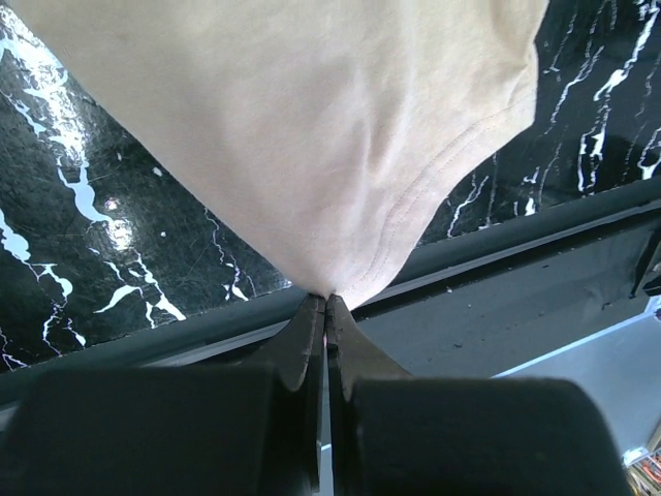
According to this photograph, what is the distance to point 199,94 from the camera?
154mm

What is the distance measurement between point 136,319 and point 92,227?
55mm

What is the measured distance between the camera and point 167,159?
16.4 centimetres

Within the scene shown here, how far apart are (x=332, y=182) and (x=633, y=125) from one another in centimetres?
21.5

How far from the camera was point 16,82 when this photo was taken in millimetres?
138

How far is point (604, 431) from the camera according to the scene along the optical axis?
31 millimetres

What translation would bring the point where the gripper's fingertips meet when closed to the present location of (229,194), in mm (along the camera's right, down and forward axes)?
(-43, -44, 27)

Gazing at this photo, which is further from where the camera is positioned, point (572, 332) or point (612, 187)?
point (572, 332)

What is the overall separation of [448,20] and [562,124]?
109 mm

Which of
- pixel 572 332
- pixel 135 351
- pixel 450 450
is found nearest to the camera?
pixel 450 450

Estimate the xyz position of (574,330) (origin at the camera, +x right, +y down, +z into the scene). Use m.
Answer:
(0.222, 0.071, 0.364)

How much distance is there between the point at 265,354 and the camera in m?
0.086

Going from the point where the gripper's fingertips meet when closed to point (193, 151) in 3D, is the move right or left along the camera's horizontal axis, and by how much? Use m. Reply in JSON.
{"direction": "left", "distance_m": 0.055}

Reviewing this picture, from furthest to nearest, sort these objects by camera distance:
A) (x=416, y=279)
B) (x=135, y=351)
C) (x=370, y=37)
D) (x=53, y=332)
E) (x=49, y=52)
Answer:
(x=416, y=279) > (x=135, y=351) > (x=53, y=332) > (x=370, y=37) > (x=49, y=52)

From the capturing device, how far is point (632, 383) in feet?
1.602

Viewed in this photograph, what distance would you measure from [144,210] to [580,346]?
0.402m

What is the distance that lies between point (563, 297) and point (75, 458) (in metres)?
0.367

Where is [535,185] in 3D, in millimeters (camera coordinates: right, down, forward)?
(129, -42, 254)

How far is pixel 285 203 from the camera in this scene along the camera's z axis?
0.182 metres

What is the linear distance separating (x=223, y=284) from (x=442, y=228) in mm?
132

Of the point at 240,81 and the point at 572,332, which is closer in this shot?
the point at 240,81

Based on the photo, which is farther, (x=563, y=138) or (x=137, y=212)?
(x=563, y=138)

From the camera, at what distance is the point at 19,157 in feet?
0.491

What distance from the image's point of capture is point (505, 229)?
27.0 centimetres

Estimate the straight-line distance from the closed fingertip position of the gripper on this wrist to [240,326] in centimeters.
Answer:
10.0

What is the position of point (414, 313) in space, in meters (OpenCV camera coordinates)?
(0.057, 0.042, 0.276)

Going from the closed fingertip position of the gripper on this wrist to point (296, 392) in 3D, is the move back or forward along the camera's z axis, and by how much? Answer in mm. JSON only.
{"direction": "back", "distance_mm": 91}
